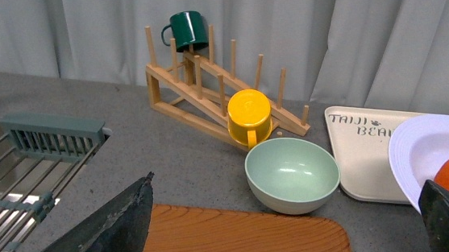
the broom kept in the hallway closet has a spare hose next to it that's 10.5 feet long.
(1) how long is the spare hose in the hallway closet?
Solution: the spare hose is 10.5 feet long.
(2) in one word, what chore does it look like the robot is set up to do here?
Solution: tidying
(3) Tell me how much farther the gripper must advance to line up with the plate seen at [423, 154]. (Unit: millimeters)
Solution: around 288 millimeters
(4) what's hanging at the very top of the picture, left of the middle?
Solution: a dark green mug
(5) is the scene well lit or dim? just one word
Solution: lit
